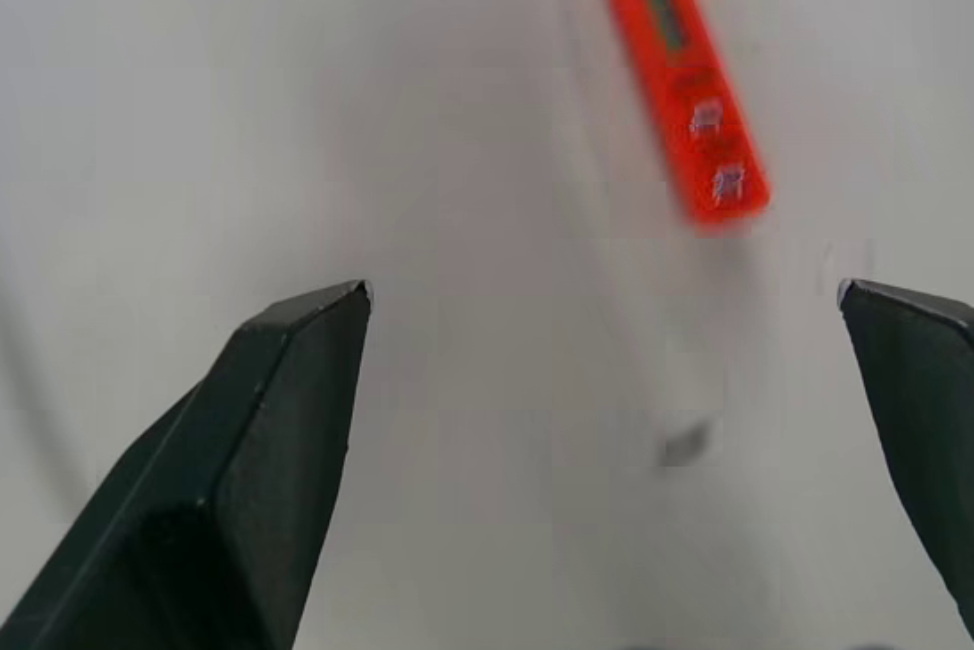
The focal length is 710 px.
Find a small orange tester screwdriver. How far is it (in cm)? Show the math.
Pixel: (720, 178)
Edges: (626, 41), (698, 16)
Size in pixels = √((698 - 626)² + (41 - 16)²) = 76 px
True size ≈ 1.6 cm
Depth = focal length · true size / size in pixels = 710 · 1.6 / 76 = 14.9 cm
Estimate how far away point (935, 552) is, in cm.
7.9
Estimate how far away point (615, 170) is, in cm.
15.0
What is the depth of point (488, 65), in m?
0.15
